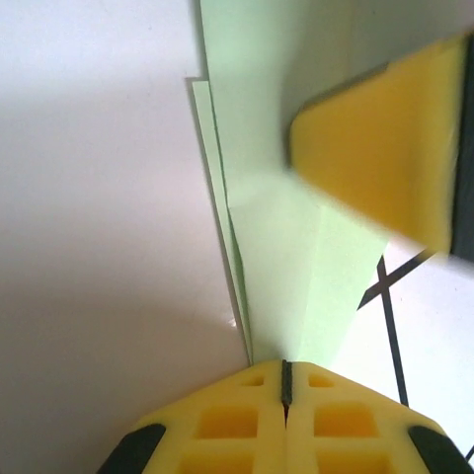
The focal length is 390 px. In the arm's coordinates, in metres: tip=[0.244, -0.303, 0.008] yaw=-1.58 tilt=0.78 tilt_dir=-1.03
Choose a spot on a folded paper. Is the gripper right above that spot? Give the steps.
Folded paper: at (292, 286)
Where the gripper would land: (277, 377)
Offset right in the picture ~ 0.005 m
Offset up in the picture ~ 0.022 m
Picture right, in the arm's axes = (cos(yaw), sin(yaw)) = (cos(-1.58), sin(-1.58)) = (-0.009, -1.000)
Picture up, in the arm's axes = (-sin(yaw), cos(yaw)) = (1.000, -0.009)
Move = offset right * picture right + offset up * picture up = 0.005 * (-0.009, -1.000) + 0.022 * (1.000, -0.009) = (0.022, -0.005) m
Target = tip + move = (0.244, -0.303) + (0.022, -0.005) = (0.266, -0.308) m
Distance to move = sqrt(0.022**2 + (-0.005)**2) = 0.023 m
Lined up (within 0.02 m)? 0.023 >= 0.02, so no
